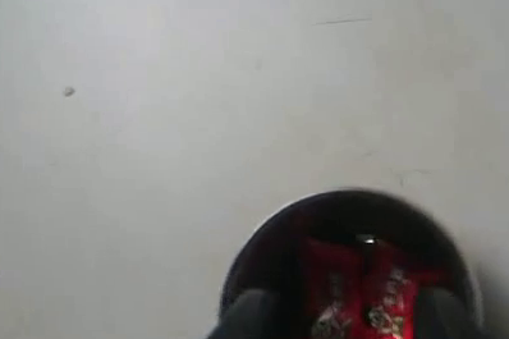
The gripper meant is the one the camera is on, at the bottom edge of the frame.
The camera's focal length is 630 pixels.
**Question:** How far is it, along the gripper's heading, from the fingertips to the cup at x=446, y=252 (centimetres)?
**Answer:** Roughly 4.5 cm

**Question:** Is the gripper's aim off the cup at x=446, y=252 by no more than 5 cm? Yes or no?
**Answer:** Yes

